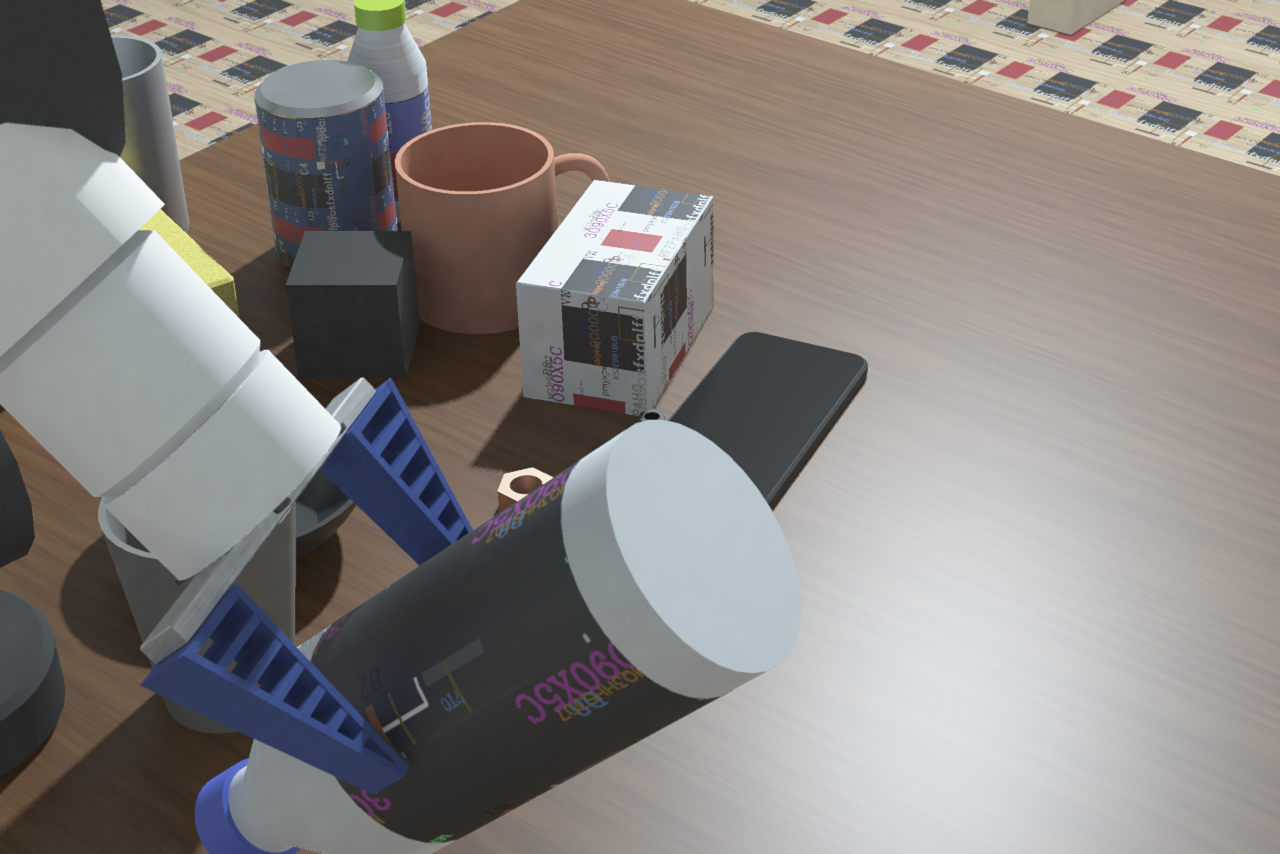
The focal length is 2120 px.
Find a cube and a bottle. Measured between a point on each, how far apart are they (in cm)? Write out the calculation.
Cube: pixel (353, 304), depth ~ 113.7 cm
Bottle: pixel (534, 650), depth ~ 49.1 cm
Difference across the image ~ 17.5 cm
Depth difference = 113.7 - 49.1 = 64.6 cm
Distance = sqrt(difference across the image**2 + depth difference**2) = sqrt(17.5**2 + 64.6**2) = 66.9 cm
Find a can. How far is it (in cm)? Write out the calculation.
Position in the image: (324, 151)
Edge pixels: (264, 169), (389, 152)
Apparent size = sqrt((389 - 264)**2 + (169 - 152)**2) = 126 px
Actual size ~ 7.3 cm
Depth = focal length * actual size / apparent size = 2120 * 7.3 / 126 = 122.8 cm
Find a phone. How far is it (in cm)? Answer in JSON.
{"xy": [771, 404], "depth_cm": 111.8}
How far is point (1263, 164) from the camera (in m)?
2.825
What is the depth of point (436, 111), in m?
1.443
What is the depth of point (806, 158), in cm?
137.1
